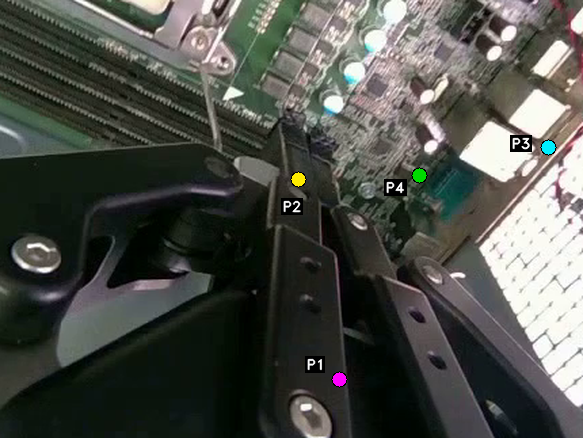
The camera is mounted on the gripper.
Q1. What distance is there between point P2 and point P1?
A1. About 0.064 m.

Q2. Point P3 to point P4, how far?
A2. About 0.054 m.

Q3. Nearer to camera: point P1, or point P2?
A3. Point P1.

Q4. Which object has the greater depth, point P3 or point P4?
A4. Point P4.

